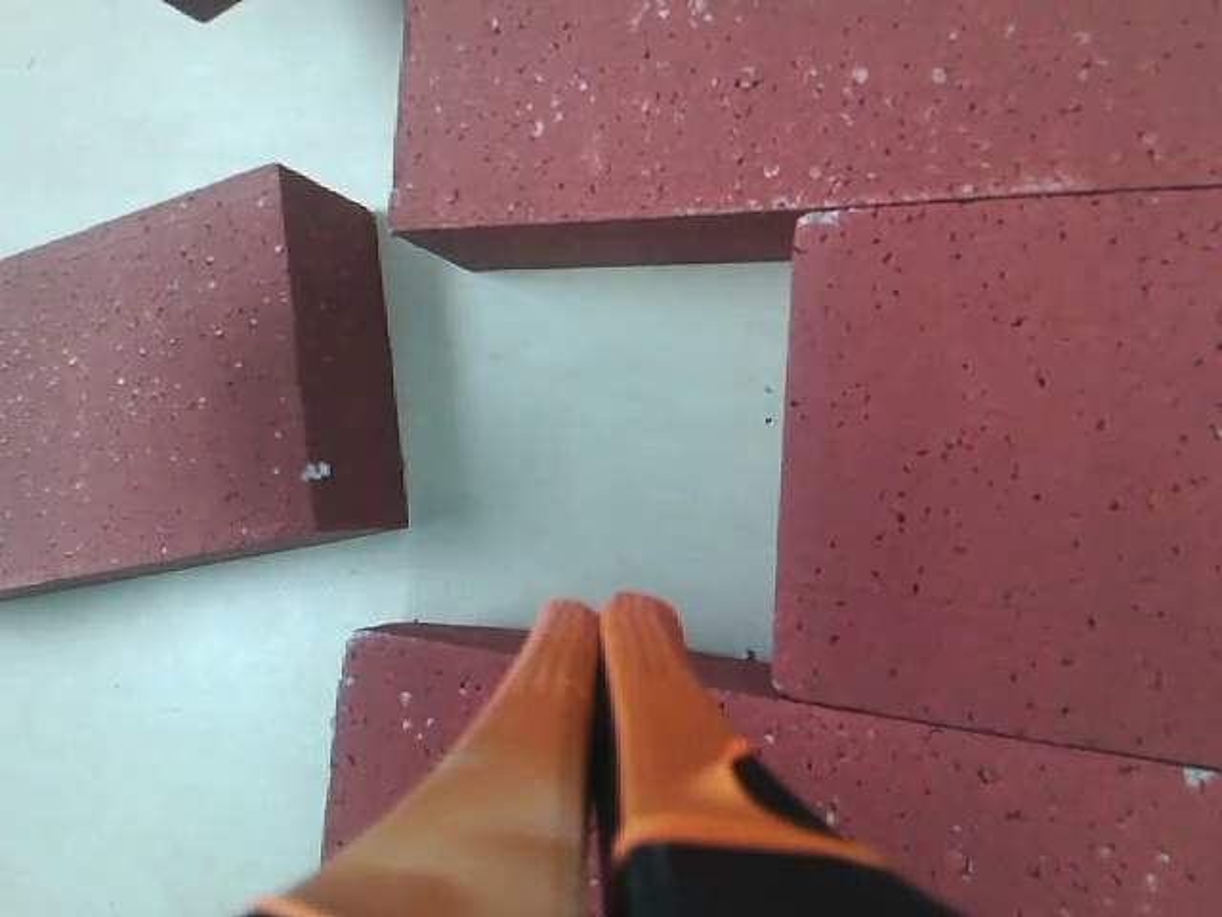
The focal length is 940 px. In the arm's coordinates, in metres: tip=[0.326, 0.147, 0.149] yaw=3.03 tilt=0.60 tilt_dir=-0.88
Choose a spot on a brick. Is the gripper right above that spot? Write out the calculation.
Brick: pixel (167, 383)
Where the gripper would land: (808, 576)
Offset right in the picture ~ -0.195 m
Offset up in the picture ~ 0.049 m
Picture right, in the arm's axes = (cos(yaw), sin(yaw)) = (cos(3.03), sin(3.03)) = (-0.994, 0.111)
Picture up, in the arm's axes = (-sin(yaw), cos(yaw)) = (-0.111, -0.994)
Move = offset right * picture right + offset up * picture up = -0.195 * (-0.994, 0.111) + 0.049 * (-0.111, -0.994) = (0.188, -0.070) m
Goal = tip + move = (0.326, 0.147) + (0.188, -0.070) = (0.514, 0.077) m
Length of the move = sqrt(0.188**2 + (-0.070)**2) = 0.201 m
Lined up (within 0.02 m)? 0.201 >= 0.02, so no
